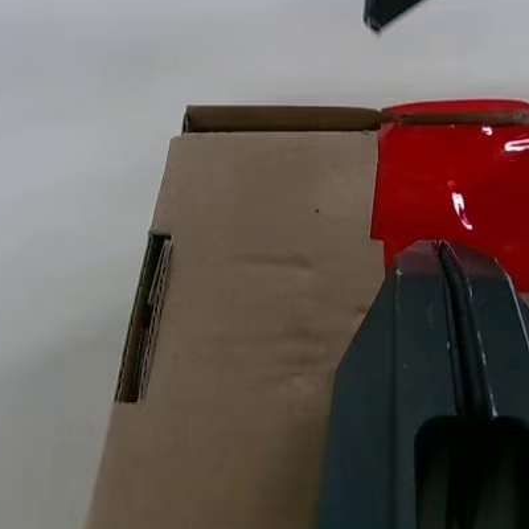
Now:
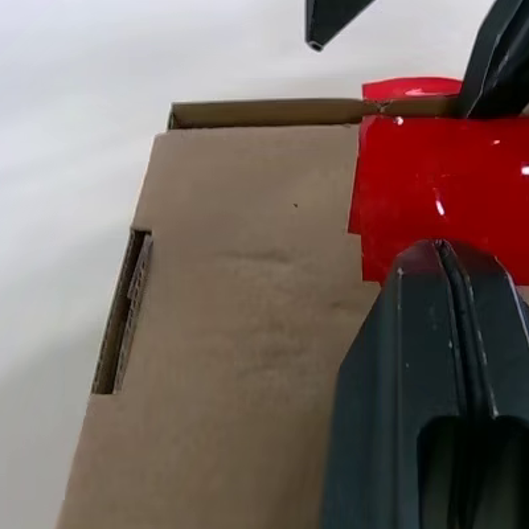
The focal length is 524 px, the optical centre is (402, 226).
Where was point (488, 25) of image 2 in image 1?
moved
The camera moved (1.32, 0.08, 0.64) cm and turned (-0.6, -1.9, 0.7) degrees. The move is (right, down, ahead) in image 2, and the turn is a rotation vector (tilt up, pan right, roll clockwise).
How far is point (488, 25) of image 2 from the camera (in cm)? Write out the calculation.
Same point in image 1: it moved, so can't triangulate
Depth by eye ≈ 12.4 cm
